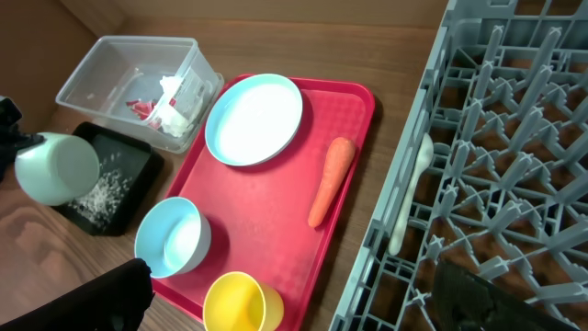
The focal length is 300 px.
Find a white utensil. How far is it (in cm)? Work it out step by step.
Location: (425, 150)
Edge pixels: (392, 255), (430, 138)
Size in the image = √((430 − 392)² + (255 − 138)²) = 123 px
Real size ≈ 14.9 cm
Depth = focal length × real size / size in the image = 300 × 14.9 / 123 = 36.3 cm
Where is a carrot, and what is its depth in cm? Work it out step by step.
Location: (342, 148)
Edge pixels: (309, 226), (347, 139)
Size in the image = √((347 − 309)² + (226 − 139)²) = 95 px
Real size ≈ 12.8 cm
Depth = focal length × real size / size in the image = 300 × 12.8 / 95 = 40.4 cm
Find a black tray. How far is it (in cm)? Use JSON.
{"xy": [131, 162], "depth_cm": 59.6}
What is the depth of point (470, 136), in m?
0.36
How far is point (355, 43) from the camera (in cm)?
53.1
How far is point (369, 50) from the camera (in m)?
0.51
